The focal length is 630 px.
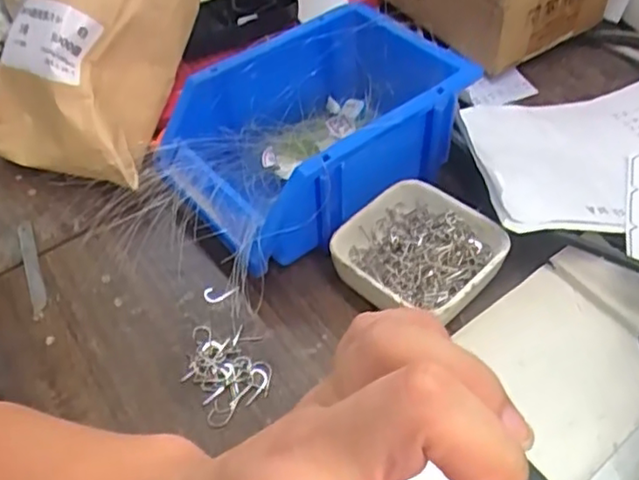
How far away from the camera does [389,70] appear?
17.71 inches

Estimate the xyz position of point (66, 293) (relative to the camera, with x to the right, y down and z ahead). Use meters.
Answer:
(-0.154, 0.032, 0.383)

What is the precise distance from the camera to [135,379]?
349mm

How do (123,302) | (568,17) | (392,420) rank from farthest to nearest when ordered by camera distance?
(568,17) > (123,302) > (392,420)

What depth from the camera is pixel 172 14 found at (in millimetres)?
460

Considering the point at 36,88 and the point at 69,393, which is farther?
the point at 36,88

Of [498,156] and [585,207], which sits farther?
[498,156]

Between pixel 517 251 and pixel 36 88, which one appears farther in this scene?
pixel 36 88

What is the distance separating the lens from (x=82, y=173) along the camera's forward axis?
423mm

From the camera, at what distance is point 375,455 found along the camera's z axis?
16.2cm

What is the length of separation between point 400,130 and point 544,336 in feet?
0.459

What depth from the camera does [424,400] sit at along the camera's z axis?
0.151m

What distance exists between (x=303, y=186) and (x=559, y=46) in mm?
290

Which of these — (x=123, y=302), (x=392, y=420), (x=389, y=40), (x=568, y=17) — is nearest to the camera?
(x=392, y=420)

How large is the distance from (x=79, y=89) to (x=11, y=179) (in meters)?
0.108

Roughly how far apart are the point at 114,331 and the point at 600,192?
0.306 meters

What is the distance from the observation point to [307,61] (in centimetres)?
43.5

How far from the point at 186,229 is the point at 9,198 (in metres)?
0.171

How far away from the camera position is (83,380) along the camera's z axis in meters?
0.350

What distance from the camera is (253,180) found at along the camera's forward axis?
1.313 feet

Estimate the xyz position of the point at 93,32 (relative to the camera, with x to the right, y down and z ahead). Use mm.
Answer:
(-147, -134, 405)

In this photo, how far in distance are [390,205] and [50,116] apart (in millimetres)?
235

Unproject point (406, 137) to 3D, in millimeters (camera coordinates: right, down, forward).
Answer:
(51, -61, 375)
